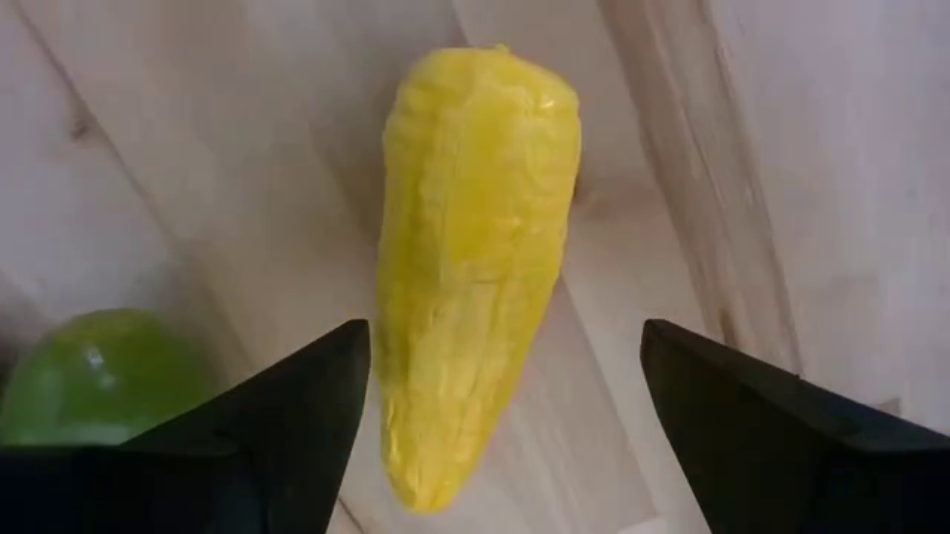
<question>What's the lateral misalignment of the yellow pepper relative to the jaws? [cm]</question>
<answer>1.0 centimeters left</answer>
<question>In the gripper's frame of reference, is the yellow pepper up or down from the jaws' axis, and how much? [cm]</question>
<answer>2.3 centimeters up</answer>
<question>Range to the yellow pepper? [cm]</question>
<answer>9.1 centimeters</answer>
